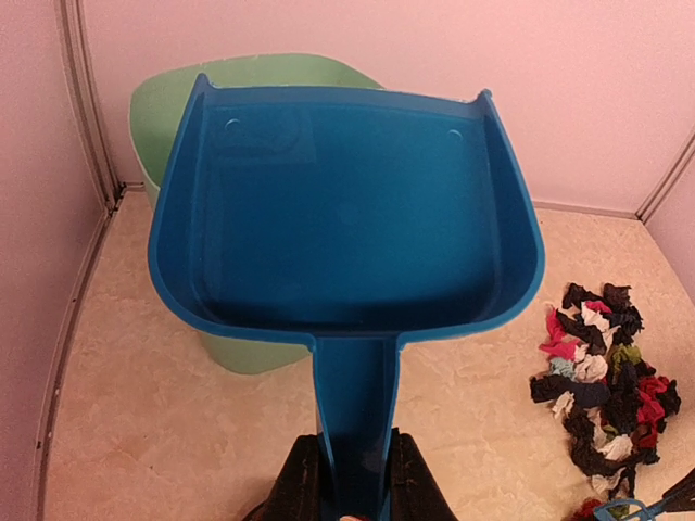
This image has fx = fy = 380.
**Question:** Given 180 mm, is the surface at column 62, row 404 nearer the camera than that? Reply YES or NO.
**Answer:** NO

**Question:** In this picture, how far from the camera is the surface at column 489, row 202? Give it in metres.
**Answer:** 0.128 m

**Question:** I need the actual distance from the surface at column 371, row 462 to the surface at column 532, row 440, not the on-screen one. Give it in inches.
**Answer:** 16.0 in

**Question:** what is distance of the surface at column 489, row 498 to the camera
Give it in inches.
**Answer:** 13.1 in

